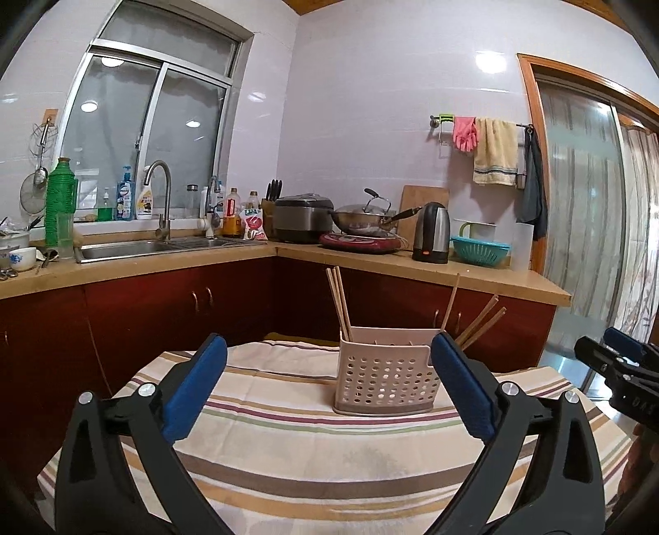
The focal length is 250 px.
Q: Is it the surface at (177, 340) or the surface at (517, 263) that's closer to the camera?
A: the surface at (177, 340)
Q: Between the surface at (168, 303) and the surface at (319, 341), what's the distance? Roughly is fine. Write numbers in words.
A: four hundred seventy-two millimetres
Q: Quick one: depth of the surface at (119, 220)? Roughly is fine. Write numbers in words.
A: eight hundred sixty-nine millimetres
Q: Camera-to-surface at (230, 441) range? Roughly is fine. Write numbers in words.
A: two hundred eighty-three millimetres
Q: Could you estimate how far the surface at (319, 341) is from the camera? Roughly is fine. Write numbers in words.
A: six hundred eighty-eight millimetres
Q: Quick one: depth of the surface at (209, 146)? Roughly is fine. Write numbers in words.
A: one thousand three hundred eighty-eight millimetres
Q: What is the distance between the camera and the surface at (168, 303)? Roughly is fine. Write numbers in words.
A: six hundred fifty-one millimetres
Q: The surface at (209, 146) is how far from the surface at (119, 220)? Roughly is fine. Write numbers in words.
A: seven hundred ninety-four millimetres
